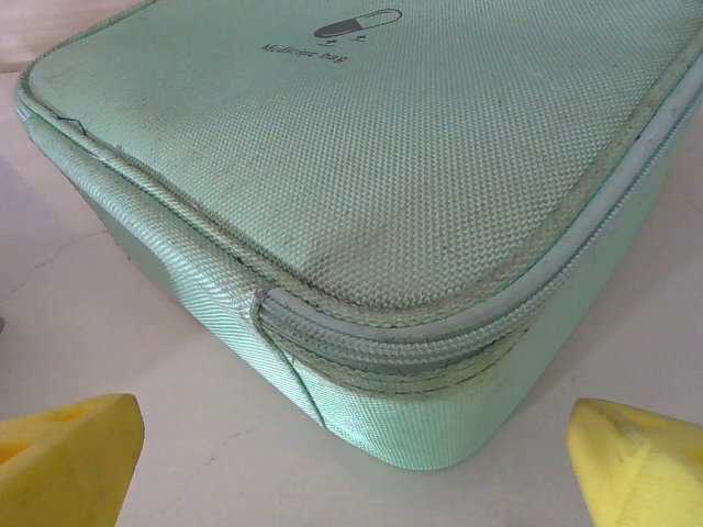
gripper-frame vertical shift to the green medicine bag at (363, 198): 0.038 m up
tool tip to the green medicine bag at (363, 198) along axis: 0.035 m
